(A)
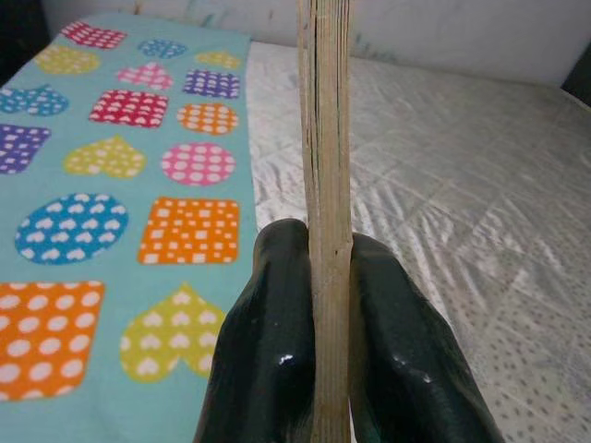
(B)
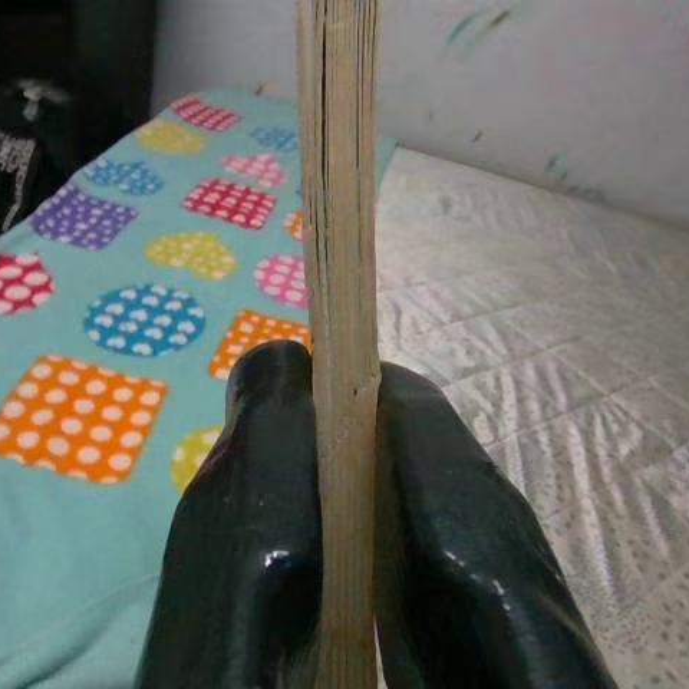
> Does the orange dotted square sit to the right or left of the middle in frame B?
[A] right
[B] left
B
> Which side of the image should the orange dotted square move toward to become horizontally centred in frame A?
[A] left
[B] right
B
